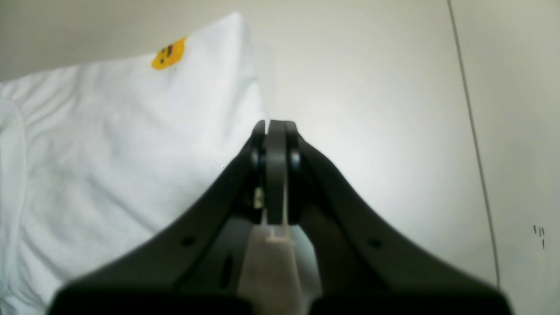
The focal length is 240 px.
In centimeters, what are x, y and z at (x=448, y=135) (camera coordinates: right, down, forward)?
(12.4, -1.7, 17.7)

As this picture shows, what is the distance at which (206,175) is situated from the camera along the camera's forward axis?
178mm

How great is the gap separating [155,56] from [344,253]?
20.8 cm

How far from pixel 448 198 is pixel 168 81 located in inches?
9.01

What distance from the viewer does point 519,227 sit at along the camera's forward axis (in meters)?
0.168

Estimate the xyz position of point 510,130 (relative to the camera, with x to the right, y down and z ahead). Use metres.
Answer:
(0.170, -0.020, 0.175)

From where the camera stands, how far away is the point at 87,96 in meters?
0.198

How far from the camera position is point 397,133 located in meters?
0.180

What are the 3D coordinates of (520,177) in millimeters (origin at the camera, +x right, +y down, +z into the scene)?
(174, 14, 172)

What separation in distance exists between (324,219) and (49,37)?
0.284m

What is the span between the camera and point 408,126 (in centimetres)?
18.0

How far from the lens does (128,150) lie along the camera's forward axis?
0.602ft

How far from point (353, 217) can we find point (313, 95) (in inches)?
5.40

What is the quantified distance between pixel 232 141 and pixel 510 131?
20.7 cm

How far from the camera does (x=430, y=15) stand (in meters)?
0.187

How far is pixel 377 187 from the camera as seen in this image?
0.177m

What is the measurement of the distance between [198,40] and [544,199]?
0.929ft

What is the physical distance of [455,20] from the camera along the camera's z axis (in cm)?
18.5
